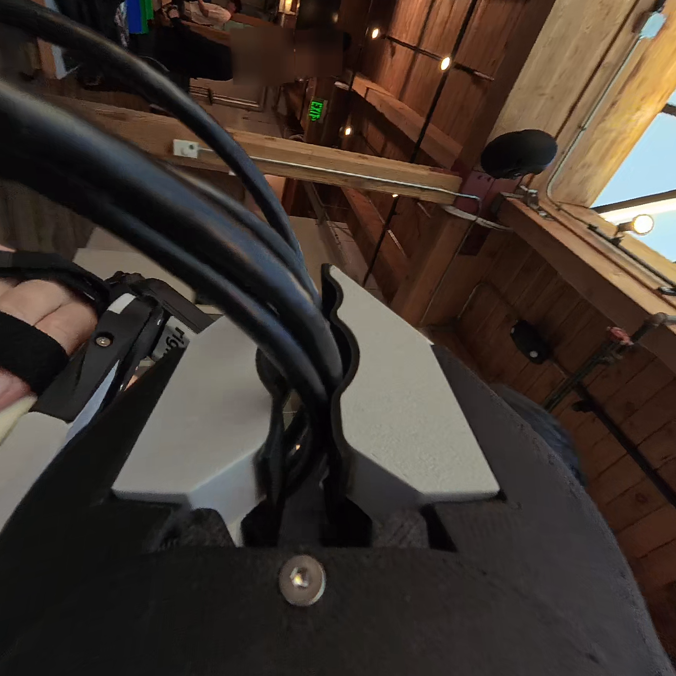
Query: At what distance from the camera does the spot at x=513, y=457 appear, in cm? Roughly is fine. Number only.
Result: 7
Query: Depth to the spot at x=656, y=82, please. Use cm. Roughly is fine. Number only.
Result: 248
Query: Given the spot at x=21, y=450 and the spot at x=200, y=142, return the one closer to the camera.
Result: spot at x=21, y=450
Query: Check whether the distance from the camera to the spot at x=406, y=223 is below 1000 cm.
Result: yes
